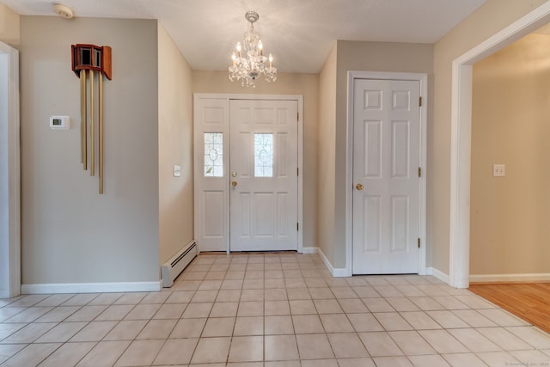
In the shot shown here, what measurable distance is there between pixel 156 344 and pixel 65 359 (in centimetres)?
47

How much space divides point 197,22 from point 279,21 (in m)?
0.75

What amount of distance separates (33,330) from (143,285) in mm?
724

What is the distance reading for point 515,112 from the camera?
2.36m

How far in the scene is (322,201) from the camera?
10.2 feet

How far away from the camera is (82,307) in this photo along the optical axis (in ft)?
6.42

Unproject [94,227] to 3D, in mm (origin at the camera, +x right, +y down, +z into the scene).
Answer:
(-1616, 393, 2191)

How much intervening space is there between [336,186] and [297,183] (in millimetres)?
898

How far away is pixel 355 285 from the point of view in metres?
2.33

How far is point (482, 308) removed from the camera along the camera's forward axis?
191 centimetres

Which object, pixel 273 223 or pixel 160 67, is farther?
pixel 273 223

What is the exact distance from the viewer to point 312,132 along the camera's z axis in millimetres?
3346

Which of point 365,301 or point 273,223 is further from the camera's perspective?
point 273,223

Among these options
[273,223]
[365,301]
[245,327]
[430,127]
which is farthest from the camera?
[273,223]

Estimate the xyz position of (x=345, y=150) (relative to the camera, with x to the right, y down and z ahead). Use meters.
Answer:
(0.72, -0.34, 2.52)

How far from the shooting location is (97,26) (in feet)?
7.10

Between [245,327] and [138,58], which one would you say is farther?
[138,58]

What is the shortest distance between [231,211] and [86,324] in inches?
73.8

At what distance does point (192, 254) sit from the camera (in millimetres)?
3004

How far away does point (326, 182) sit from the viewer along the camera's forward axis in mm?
2902

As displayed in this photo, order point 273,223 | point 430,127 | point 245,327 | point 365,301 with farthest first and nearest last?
1. point 273,223
2. point 430,127
3. point 365,301
4. point 245,327

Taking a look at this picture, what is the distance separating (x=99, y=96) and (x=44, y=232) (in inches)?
51.0

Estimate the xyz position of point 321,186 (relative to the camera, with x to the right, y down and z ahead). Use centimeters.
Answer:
(60, 3, 314)
